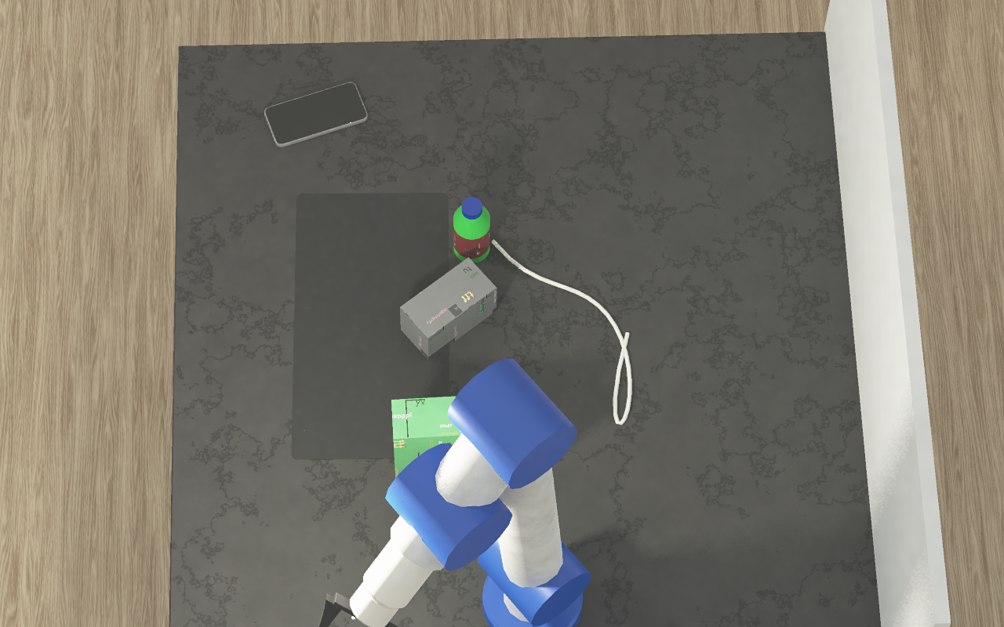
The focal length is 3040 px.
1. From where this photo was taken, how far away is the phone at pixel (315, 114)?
4.6 m
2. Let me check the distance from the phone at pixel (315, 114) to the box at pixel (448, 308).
0.4 m
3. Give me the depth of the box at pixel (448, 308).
4.3 m
